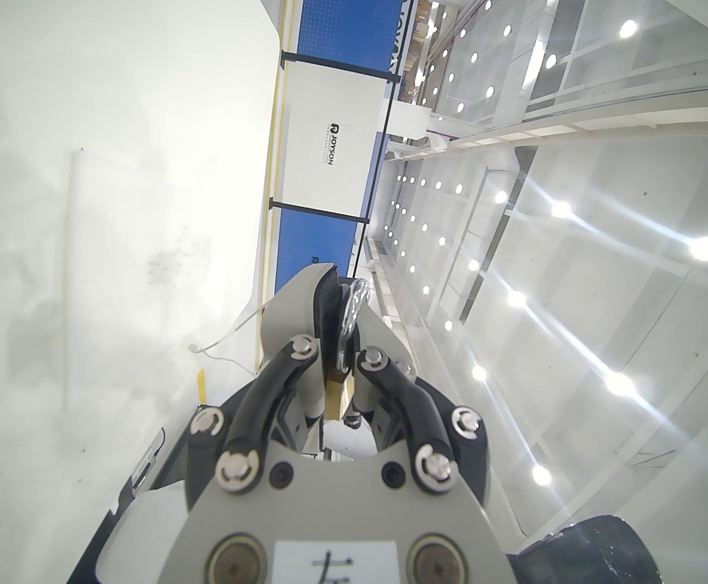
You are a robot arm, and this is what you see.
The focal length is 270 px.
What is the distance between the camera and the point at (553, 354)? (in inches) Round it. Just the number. 221
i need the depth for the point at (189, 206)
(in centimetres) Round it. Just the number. 32
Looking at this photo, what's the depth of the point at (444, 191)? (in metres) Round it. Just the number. 9.41
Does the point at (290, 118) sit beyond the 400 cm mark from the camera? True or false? false
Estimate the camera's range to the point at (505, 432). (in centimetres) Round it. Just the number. 636
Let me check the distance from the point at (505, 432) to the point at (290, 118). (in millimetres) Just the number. 7894
